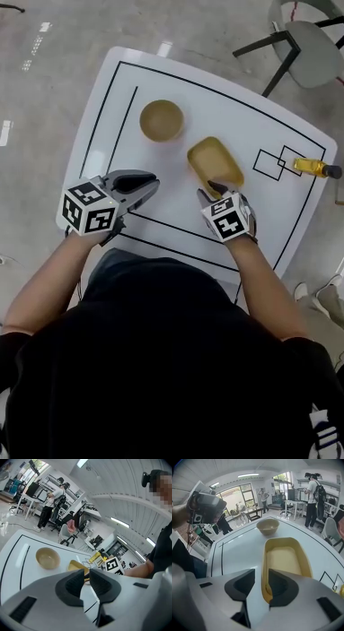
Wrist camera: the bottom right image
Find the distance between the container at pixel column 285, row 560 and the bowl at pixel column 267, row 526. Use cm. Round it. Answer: Straight line: 21 cm.
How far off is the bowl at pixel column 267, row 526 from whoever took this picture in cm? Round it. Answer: It's roughly 28 cm from the lens.
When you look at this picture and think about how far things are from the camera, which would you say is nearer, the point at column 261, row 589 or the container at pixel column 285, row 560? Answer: the point at column 261, row 589
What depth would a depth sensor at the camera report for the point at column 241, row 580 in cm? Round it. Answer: 6 cm.
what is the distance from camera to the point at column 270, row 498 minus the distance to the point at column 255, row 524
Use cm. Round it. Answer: The gap is 298 cm.
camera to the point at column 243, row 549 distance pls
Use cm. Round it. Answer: The camera is 23 cm from the point at column 243, row 549.
